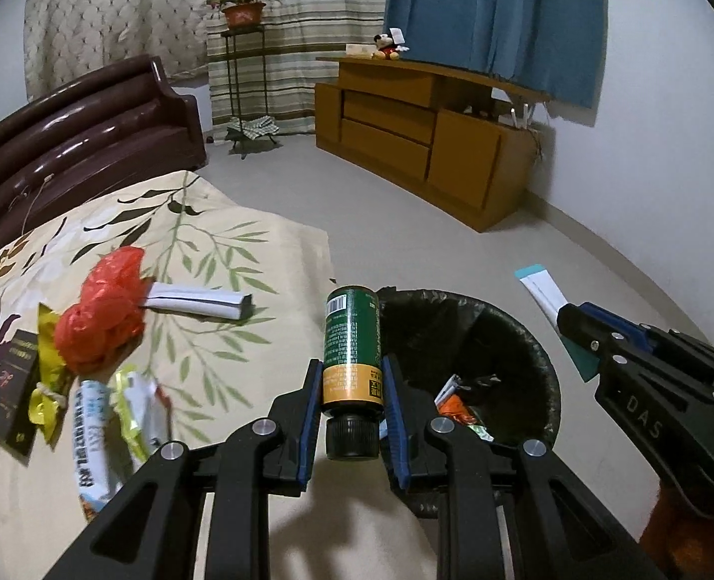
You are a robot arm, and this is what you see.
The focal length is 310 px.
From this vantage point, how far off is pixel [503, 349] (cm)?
32.4cm
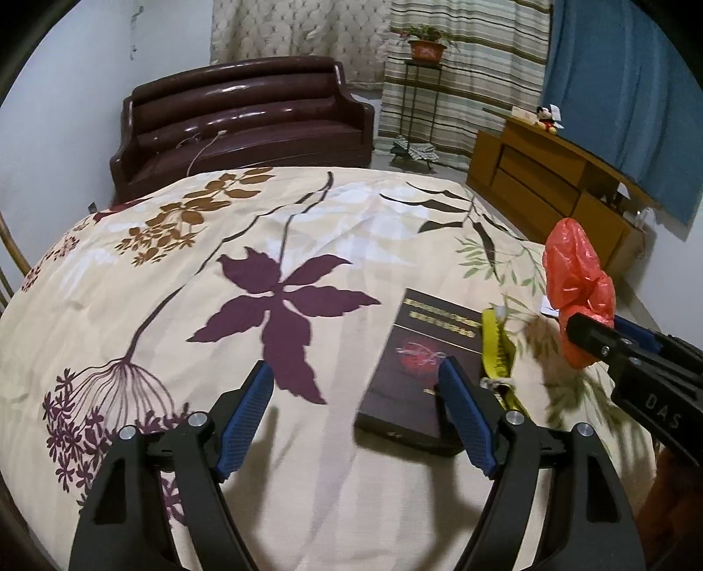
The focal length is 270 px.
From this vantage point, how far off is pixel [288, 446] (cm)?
11.5cm
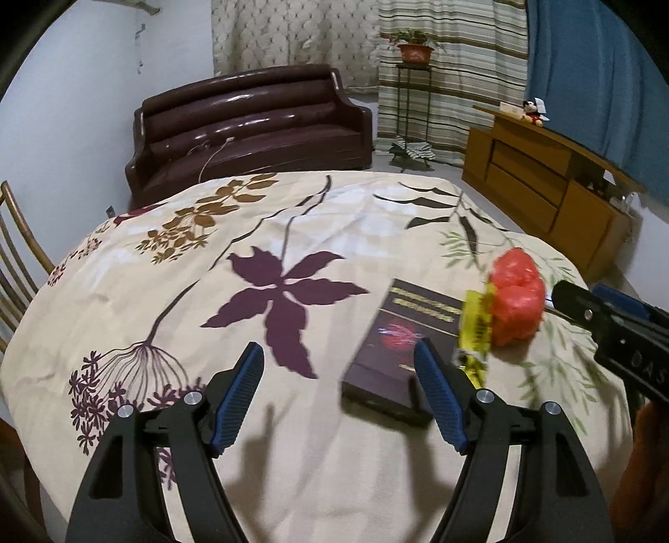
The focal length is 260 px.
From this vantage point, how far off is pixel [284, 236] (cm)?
25.6cm
